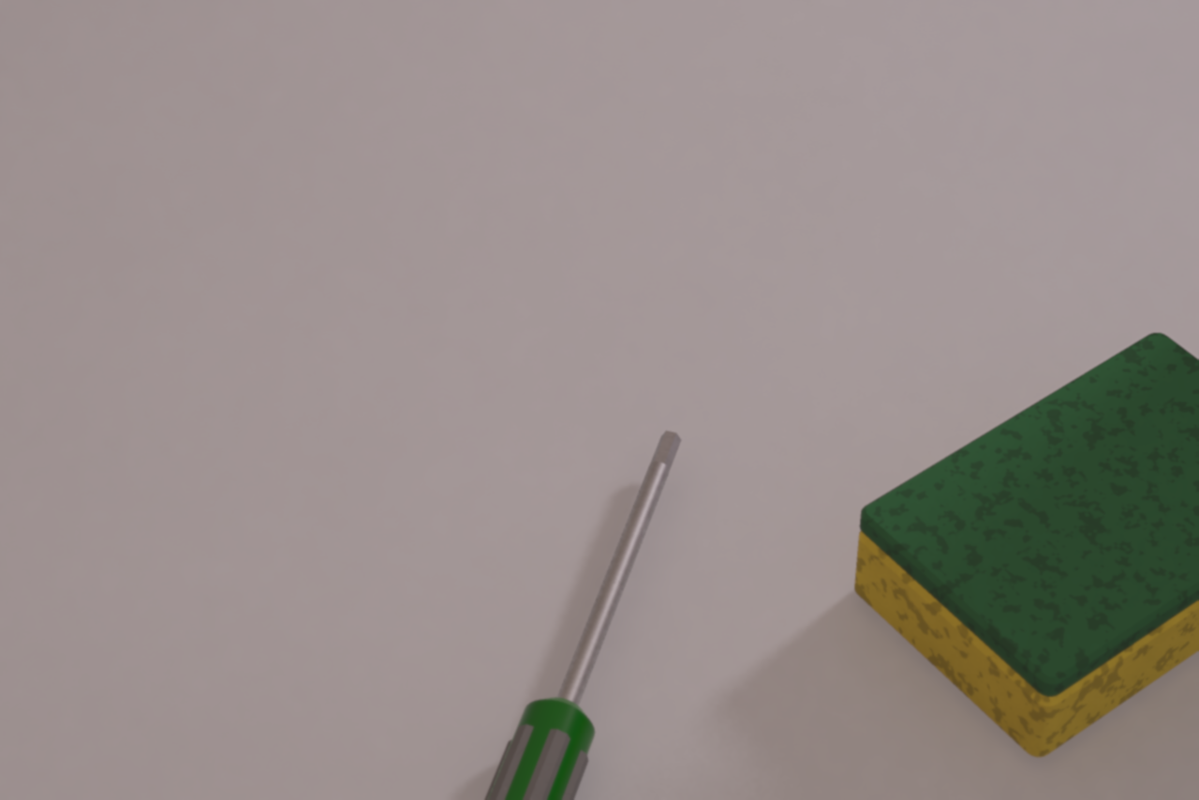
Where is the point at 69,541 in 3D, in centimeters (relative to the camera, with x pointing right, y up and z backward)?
(-11.6, -3.1, -51.9)

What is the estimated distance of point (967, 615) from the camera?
46.7cm

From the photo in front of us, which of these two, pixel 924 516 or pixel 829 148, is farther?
pixel 829 148

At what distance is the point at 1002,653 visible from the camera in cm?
46.2

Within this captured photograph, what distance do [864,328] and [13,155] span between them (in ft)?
0.738

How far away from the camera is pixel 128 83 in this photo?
63.2 centimetres

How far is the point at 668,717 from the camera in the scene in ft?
1.584

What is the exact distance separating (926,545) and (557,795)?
0.297 ft

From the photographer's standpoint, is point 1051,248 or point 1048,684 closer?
point 1048,684

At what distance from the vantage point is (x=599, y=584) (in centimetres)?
50.8

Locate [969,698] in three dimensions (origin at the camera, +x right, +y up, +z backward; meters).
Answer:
(0.075, -0.061, -0.482)

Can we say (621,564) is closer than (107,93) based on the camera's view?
Yes

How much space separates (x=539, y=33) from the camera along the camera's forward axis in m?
0.643

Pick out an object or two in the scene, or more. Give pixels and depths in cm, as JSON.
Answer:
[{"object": "sponge", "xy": [1053, 549], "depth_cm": 47.7}]

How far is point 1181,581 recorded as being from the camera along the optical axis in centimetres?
47.0

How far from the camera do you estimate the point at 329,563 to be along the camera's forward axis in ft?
1.684

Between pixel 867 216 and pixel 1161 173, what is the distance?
0.250ft

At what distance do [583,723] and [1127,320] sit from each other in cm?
17.9
